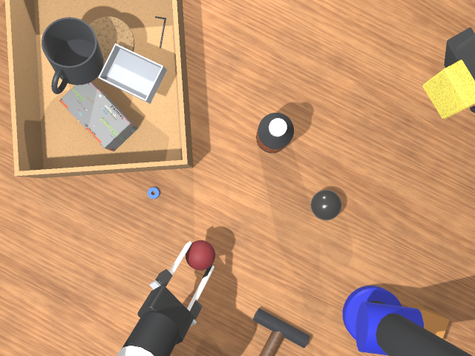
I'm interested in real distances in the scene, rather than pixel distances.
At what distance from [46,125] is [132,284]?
13.89 inches

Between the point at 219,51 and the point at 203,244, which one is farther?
the point at 219,51

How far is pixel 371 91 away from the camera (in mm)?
1048

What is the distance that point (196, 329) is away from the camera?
1034 millimetres

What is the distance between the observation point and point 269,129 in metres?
0.891

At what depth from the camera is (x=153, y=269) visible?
3.405ft

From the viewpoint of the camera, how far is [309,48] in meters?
1.051

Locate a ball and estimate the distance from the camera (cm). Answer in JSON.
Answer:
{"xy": [200, 255], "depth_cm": 91.0}

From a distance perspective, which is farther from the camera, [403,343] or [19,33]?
[19,33]

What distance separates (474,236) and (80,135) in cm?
79.3

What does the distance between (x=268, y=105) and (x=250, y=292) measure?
1.202ft

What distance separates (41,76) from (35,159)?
17.0cm

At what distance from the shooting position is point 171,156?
1042mm

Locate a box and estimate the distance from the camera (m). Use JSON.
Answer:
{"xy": [99, 115], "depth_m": 0.969}

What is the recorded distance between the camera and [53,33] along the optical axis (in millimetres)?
922

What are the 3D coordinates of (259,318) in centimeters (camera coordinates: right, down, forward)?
(4.1, 26.6, 100.8)

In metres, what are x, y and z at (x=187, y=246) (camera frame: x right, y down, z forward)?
(-0.086, 0.117, 0.912)

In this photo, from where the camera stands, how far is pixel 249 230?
1.040 metres

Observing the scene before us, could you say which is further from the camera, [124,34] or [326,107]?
[326,107]
